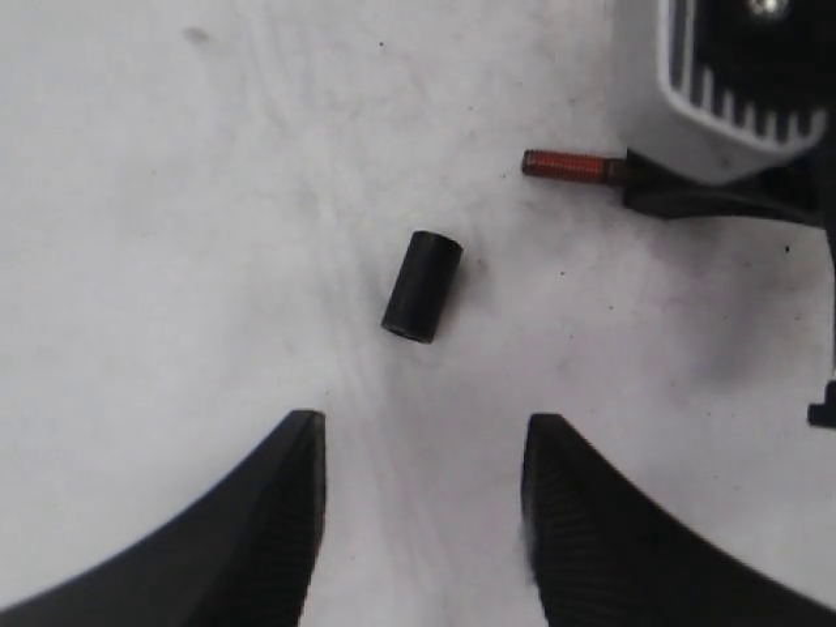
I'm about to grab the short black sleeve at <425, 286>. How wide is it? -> Just about 1.7 cm.
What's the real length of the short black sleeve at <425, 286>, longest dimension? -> About 3.4 cm.
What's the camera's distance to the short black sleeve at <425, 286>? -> That's 20.3 cm.
